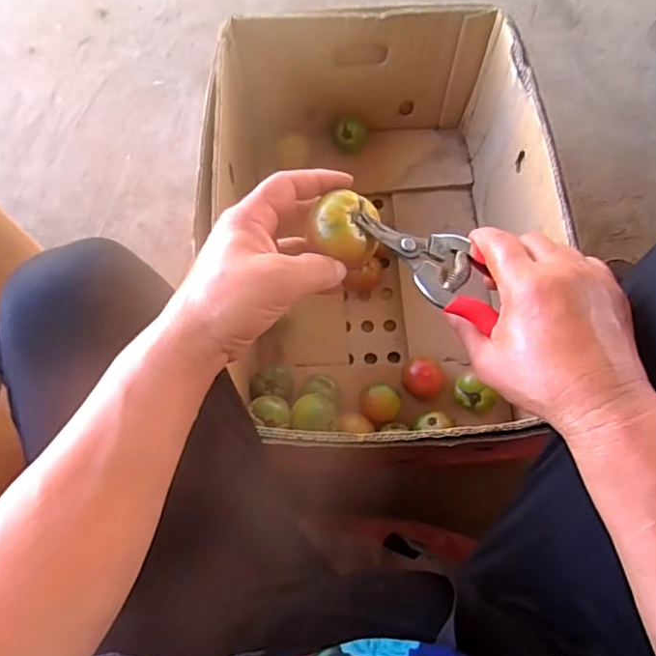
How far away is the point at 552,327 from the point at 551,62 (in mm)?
802

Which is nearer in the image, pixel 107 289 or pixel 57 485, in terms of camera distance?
pixel 57 485

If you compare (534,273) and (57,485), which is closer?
(57,485)

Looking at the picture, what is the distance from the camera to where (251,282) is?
0.290 m

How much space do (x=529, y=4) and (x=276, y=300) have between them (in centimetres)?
93.1

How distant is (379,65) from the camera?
28.84 inches

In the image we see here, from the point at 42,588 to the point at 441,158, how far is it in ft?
2.425

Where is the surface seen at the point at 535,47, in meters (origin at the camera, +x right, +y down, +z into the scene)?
(0.343, -0.463, 0.910)

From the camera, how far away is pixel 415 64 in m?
0.732

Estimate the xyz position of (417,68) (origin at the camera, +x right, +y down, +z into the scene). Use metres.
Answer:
(0.121, -0.349, 0.739)

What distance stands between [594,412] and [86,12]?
1.105m

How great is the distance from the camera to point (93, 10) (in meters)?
0.995

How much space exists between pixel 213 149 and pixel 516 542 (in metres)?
0.478

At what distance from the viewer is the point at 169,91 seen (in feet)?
3.025

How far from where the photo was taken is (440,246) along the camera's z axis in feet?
1.135

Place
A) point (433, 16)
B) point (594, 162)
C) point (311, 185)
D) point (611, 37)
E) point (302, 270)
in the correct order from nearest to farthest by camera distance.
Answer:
point (302, 270) → point (311, 185) → point (433, 16) → point (594, 162) → point (611, 37)

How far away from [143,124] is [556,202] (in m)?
0.658

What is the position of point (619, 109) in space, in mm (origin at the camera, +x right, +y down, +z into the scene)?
(462, -346, 873)

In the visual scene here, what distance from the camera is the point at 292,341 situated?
2.389 ft

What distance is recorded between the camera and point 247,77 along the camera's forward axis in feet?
2.345

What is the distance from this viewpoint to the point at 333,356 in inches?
28.58

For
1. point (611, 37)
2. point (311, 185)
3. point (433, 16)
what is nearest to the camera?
point (311, 185)
